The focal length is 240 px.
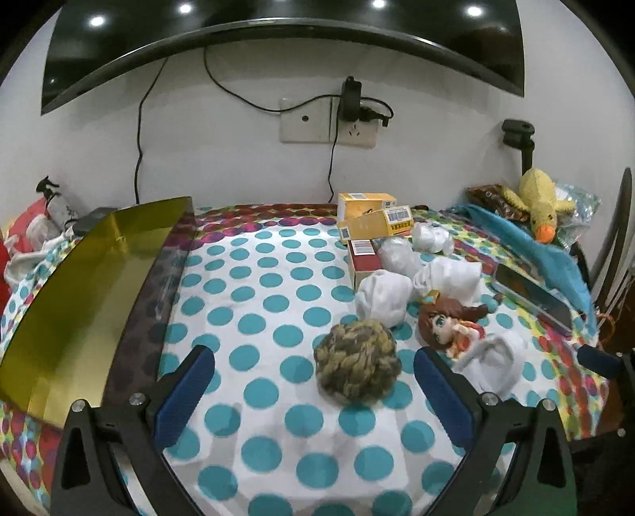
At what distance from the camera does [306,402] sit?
0.147 meters

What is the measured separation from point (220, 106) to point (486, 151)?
0.555m

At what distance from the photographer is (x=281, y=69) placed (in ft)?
0.980

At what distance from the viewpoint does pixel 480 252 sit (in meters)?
0.333

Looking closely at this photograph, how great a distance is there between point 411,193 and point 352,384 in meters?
0.436

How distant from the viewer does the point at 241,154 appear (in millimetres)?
384

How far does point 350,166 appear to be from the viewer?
0.416 meters

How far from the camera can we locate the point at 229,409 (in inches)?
5.41

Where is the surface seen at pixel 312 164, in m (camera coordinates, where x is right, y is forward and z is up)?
(-0.001, 0.409, 0.197)

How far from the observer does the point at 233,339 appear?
188 millimetres

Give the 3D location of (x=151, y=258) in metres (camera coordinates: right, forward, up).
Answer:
(-0.214, 0.272, 0.021)

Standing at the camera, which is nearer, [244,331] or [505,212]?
[244,331]

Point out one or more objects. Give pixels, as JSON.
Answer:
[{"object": "open gold-lined box", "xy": [80, 301]}, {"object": "brown-green rope ball", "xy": [356, 362]}]

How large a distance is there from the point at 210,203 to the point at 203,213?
3.7 centimetres

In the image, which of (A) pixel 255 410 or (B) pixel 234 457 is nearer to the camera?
(B) pixel 234 457

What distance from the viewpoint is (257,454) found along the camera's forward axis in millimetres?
114

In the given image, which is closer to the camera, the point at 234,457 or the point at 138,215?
the point at 234,457

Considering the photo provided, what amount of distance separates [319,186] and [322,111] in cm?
14.2
